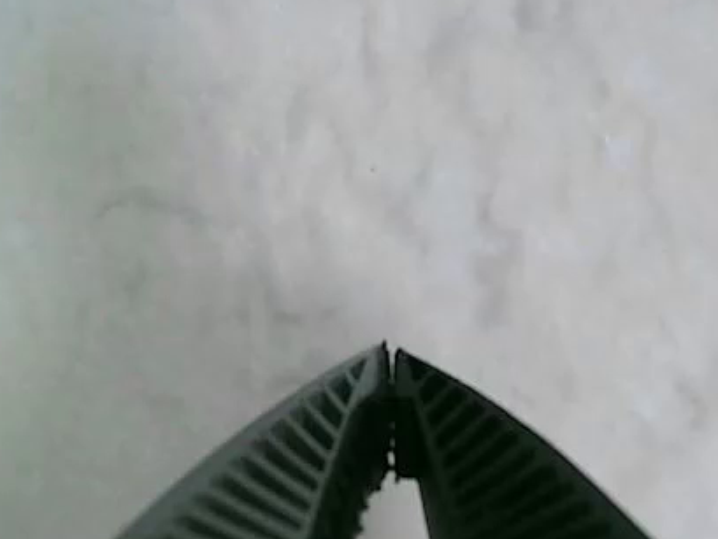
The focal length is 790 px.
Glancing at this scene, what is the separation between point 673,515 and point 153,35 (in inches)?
5.84

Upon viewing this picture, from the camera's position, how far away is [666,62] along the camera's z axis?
146 millimetres

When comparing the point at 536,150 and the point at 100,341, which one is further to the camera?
the point at 100,341

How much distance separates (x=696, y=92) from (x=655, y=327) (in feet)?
0.148

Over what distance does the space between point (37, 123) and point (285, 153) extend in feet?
0.208

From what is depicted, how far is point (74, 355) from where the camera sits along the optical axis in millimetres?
186

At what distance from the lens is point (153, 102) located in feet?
0.600

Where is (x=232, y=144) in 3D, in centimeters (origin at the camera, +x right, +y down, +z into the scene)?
(-2.8, -2.7, 17.6)

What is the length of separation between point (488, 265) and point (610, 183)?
29mm

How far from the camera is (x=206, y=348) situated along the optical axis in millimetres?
176

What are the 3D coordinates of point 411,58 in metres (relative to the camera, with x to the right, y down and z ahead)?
(0.011, -0.044, 0.163)

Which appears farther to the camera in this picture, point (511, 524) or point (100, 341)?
point (100, 341)

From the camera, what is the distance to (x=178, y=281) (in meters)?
0.179

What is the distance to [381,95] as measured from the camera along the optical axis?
16.5 centimetres

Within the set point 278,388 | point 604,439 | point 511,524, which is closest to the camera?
point 511,524

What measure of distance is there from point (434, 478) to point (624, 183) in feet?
0.248

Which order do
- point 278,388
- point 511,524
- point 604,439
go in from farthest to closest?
point 278,388
point 604,439
point 511,524

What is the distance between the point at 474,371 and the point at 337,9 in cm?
8.2

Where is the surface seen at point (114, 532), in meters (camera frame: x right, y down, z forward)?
(-0.052, 0.056, 0.180)

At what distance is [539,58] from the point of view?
0.505 feet

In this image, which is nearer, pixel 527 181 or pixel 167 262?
pixel 527 181

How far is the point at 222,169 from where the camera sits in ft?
0.579

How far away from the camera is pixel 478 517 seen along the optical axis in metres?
0.093
